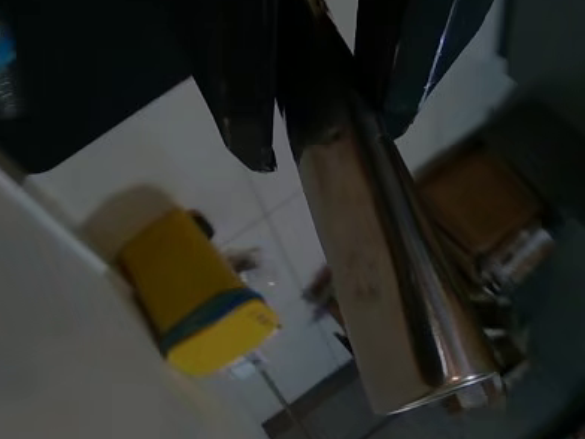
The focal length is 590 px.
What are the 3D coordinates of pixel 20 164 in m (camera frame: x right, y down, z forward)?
(-0.388, -0.078, 0.819)

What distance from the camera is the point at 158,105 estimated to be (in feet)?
2.96

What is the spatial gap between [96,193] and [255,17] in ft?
3.07

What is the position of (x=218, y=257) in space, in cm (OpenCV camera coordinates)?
(-13.3, 6.7, 104.5)

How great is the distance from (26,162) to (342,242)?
33.06 inches

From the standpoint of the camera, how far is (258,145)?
0.09 metres

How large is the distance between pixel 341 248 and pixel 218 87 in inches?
1.08

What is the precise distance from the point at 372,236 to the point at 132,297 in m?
1.02

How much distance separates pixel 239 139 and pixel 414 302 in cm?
3.5

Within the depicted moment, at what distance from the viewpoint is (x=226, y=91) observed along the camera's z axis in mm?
78

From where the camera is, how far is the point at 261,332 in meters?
1.09

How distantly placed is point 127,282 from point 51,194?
0.23 metres

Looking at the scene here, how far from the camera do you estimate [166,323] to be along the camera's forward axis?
0.99 meters

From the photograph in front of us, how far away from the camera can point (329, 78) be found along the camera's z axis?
0.09 m

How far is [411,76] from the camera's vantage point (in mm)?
82

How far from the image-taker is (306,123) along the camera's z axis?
0.289ft

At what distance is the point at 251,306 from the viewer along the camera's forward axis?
99.5 cm

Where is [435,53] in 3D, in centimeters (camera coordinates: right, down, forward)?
(1.8, -2.1, 7.8)
